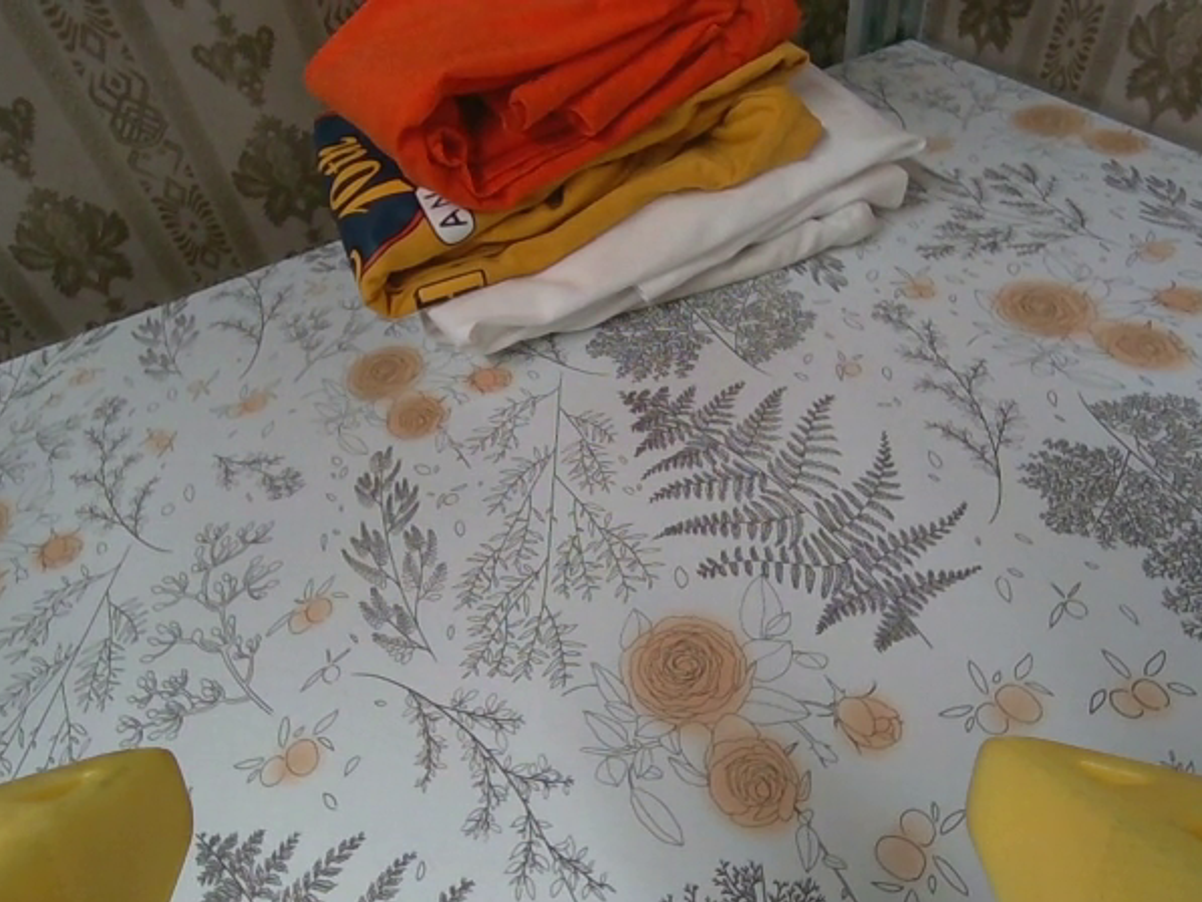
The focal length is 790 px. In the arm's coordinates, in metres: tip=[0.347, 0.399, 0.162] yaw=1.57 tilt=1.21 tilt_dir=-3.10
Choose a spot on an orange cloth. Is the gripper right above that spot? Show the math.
Orange cloth: pixel (490, 99)
Spot straight below the gripper: below the picture
Error right in the picture ≈ -0.034 m
Error up in the picture ≈ 0.313 m
Picture right, in the arm's axes = (cos(yaw), sin(yaw)) = (cos(1.57), sin(1.57)) = (0.001, 1.000)
Picture up, in the arm's axes = (-sin(yaw), cos(yaw)) = (-1.000, 0.001)
Move = error right × picture right + error up × picture up = -0.034 × (0.001, 1.000) + 0.313 × (-1.000, 0.001) = (-0.313, -0.034) m
New position = tip + move = (0.347, 0.399) + (-0.313, -0.034) = (0.034, 0.365) m
Distance to move = √((-0.313)² + (-0.034)²) = 0.315 m
Lined up (within 0.02 m)? 0.315 ≥ 0.02, so no
